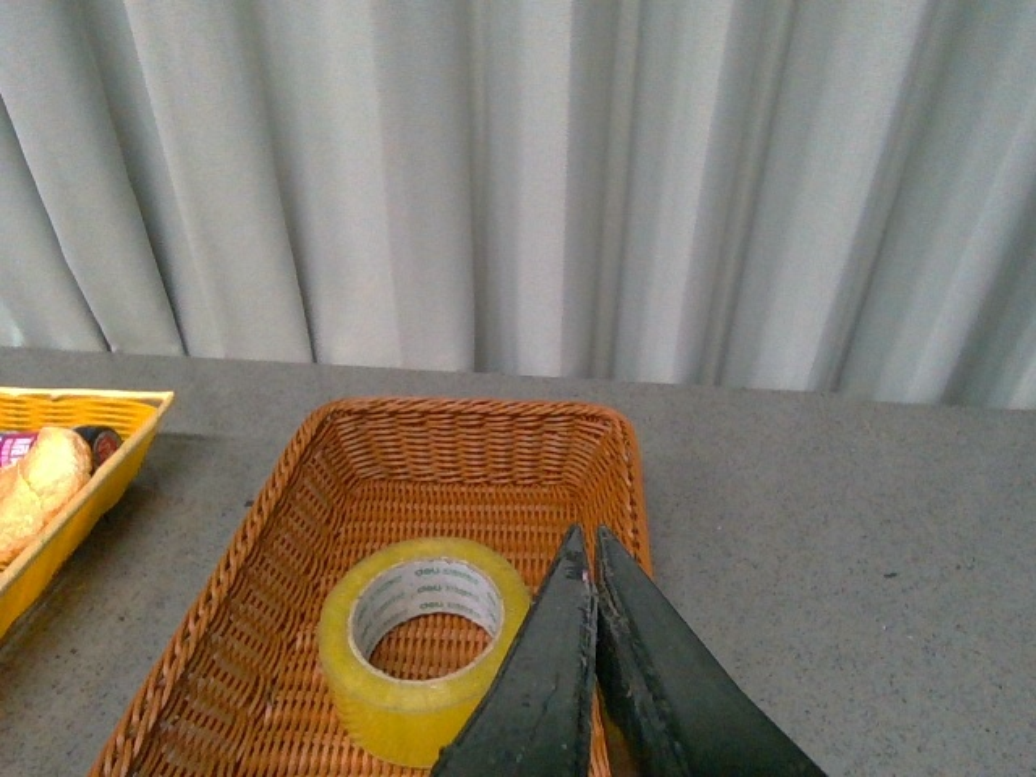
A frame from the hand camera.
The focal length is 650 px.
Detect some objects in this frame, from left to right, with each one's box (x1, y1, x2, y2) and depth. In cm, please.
yellow tray: [0, 387, 173, 638]; 51.2 cm
bread roll: [0, 427, 92, 570]; 41.8 cm
brown wicker basket: [91, 398, 651, 777]; 33.7 cm
yellow tape roll: [319, 539, 529, 767]; 29.4 cm

